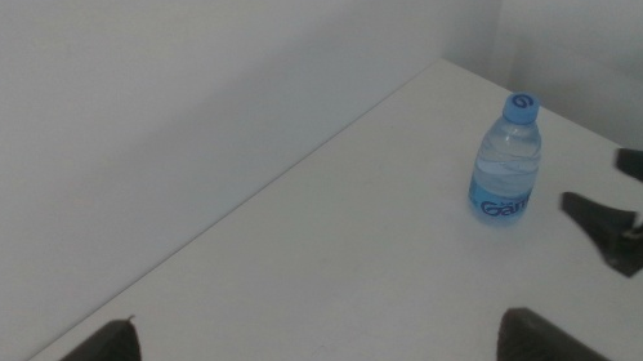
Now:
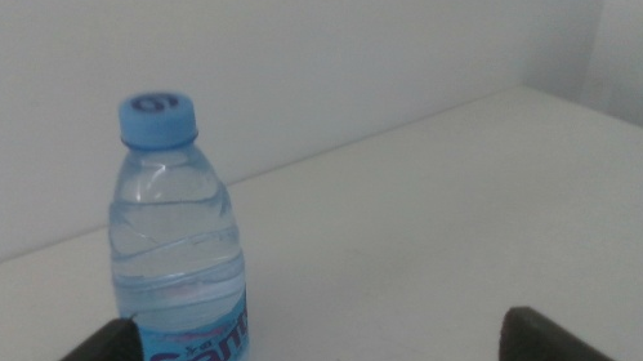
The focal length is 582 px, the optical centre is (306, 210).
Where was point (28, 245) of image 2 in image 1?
[119, 297]
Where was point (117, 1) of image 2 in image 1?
[144, 154]
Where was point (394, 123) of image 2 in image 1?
[343, 129]
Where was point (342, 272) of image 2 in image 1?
[321, 286]
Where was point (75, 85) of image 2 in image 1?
[128, 208]
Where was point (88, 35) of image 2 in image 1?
[130, 179]
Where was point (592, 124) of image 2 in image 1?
[489, 106]
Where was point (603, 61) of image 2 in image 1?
[508, 15]
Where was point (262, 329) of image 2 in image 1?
[280, 338]
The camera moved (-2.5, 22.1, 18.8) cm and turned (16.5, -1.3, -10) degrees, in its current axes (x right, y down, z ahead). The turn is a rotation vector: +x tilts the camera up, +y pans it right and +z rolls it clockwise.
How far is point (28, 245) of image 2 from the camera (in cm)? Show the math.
Same point in image 1: (119, 297)
Lens distortion: small
Corrected for the turn = (119, 297) rotated by (-16.5, 1.3, 10) degrees = (90, 442)
Parallax in y = 442 - 245 = 197 px
Pixels from centre = 442 - 210 = 232 px
Depth = (focal length * move down - pixels from centre * move ahead) / parallax = (582 * 22.1 - 232 * 18.8) / 197 = (12862.2 - 4361.6) / 197 = 8500.6 / 197 = 43.2 cm
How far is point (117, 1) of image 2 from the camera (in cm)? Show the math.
Same point in image 1: (144, 154)
Lens distortion: small
Corrected for the turn = (144, 154) rotated by (-16.5, 1.3, 10) degrees = (155, 296)
Parallax in y = 296 - 1 = 295 px
Pixels from centre = 296 - 210 = 86 px
Depth = (focal length * move down - pixels from centre * move ahead) / parallax = (582 * 22.1 - 86 * 18.8) / 295 = (12862.2 - 1616.8) / 295 = 11245.4 / 295 = 38.1 cm
